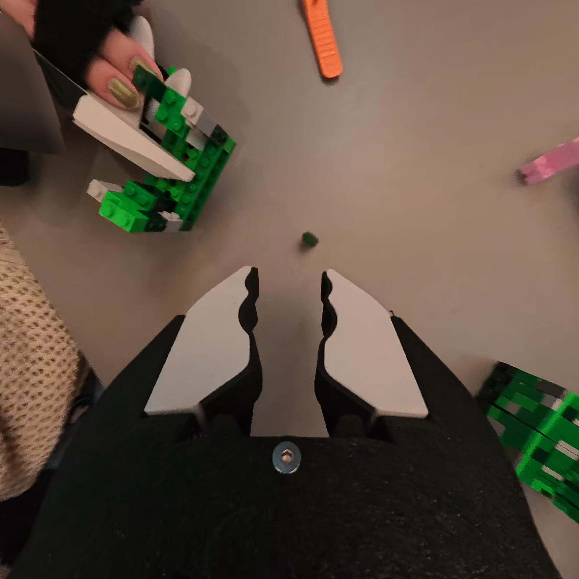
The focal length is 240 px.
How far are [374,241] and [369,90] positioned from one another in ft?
0.395

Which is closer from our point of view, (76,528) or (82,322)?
(76,528)

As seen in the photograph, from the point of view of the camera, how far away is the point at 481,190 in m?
0.197

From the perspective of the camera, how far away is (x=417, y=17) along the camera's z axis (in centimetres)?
19.1

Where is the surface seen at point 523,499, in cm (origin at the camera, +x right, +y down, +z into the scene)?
(4.6, 4.1, 4.7)

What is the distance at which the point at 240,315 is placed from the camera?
9.3 cm

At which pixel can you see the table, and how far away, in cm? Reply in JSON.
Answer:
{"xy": [407, 156], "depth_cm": 19.6}

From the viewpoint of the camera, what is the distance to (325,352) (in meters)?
0.078

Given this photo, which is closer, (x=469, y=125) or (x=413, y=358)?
(x=413, y=358)

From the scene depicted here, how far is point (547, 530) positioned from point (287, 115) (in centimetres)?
40.9

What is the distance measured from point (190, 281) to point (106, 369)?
102 mm

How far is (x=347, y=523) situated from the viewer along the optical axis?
0.041 metres

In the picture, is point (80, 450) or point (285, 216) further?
point (285, 216)

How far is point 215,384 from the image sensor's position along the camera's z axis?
0.067 meters

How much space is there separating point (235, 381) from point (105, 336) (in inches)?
7.59

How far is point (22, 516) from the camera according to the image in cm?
30.2

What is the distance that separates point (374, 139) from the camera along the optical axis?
196 mm

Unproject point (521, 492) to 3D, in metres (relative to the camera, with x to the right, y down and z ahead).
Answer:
(0.046, 0.040, 0.048)
